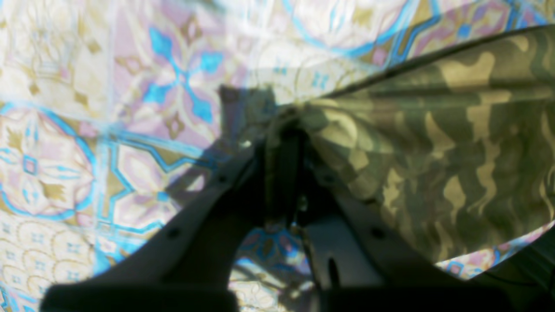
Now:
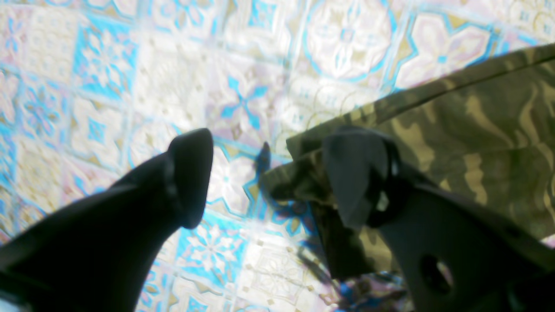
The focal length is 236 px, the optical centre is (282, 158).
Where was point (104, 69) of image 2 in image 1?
out of view
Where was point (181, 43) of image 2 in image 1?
out of view
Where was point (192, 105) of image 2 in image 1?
[84, 78]
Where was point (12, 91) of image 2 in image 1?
out of view
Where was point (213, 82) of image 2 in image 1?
[123, 39]
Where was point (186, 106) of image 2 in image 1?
[73, 80]
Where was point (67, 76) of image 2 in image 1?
out of view
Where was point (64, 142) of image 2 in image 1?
out of view
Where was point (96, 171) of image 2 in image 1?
out of view
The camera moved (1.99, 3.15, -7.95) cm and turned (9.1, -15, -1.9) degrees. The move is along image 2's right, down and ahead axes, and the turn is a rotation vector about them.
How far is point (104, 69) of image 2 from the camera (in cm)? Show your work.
Match in image 1: out of view, so can't triangulate
Depth ≈ 26.9 cm
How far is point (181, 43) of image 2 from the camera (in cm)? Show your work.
Match in image 1: out of view, so can't triangulate
Depth ≈ 24.9 cm
